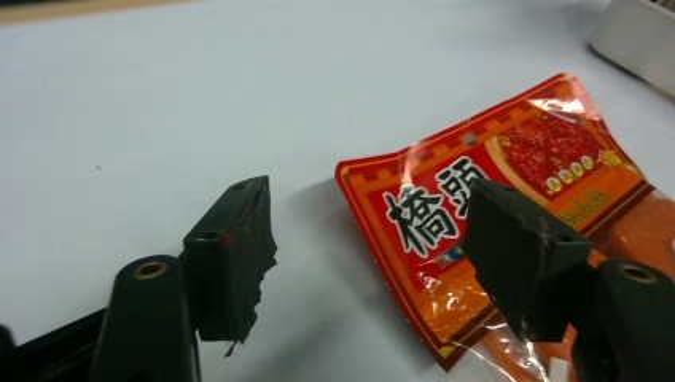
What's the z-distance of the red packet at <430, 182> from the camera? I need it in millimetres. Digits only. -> 169
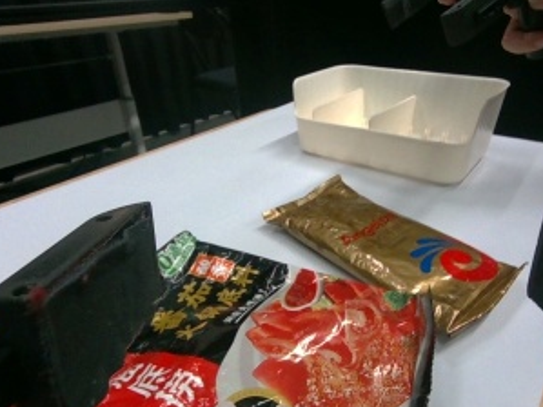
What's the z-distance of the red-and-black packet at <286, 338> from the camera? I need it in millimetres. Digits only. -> 208
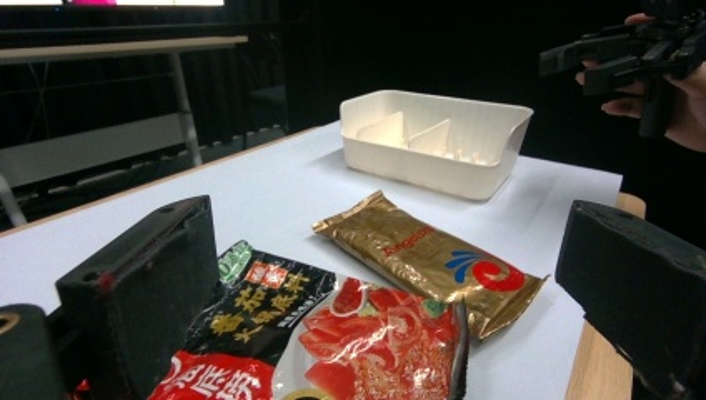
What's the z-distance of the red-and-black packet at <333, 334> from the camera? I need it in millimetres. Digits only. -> 217
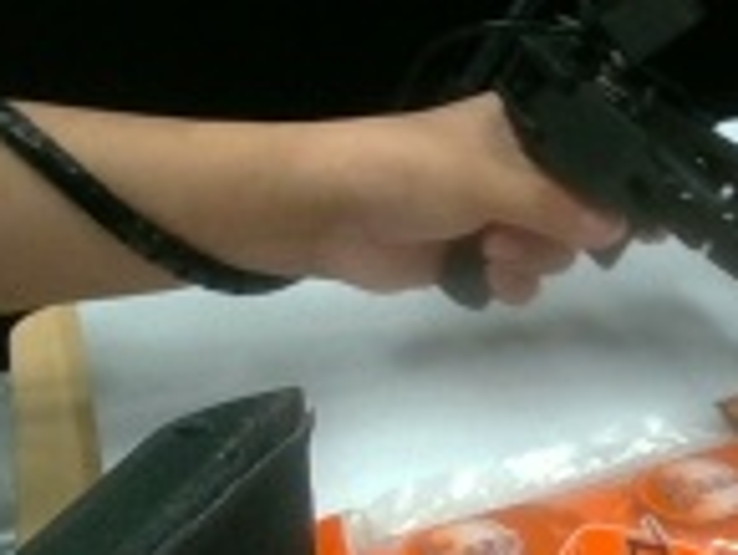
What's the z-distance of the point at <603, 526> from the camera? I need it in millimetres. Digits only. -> 331
